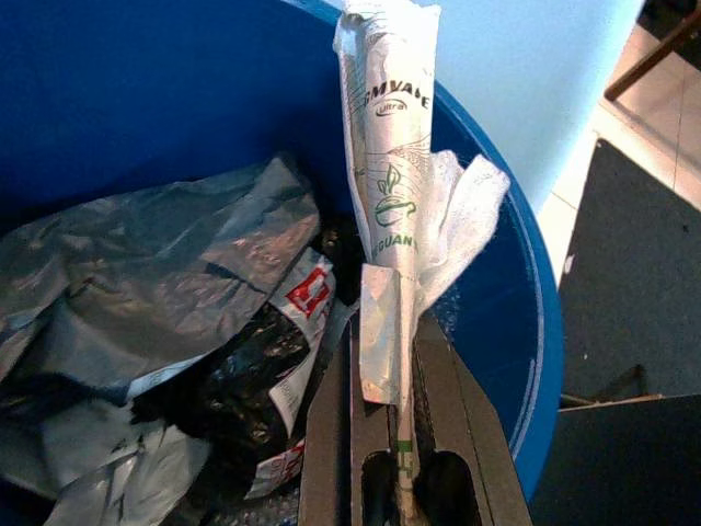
further back: the surface at x=394, y=29 or the surface at x=383, y=328: the surface at x=394, y=29
estimated depth of the crumpled paper wrapper at pixel x=392, y=208: 103 millimeters
camera-to-surface at x=321, y=201 distance: 312 millimeters
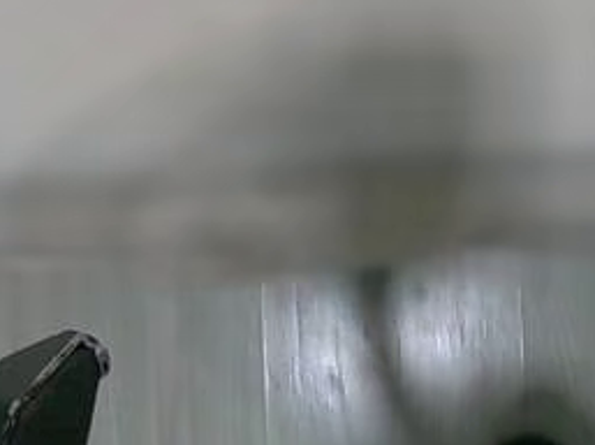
further back: the surface at x=103, y=149 or the surface at x=529, y=276: the surface at x=529, y=276
estimated depth of the surface at x=429, y=362: 691 millimeters
camera-to-surface at x=434, y=17 distance: 230 millimeters
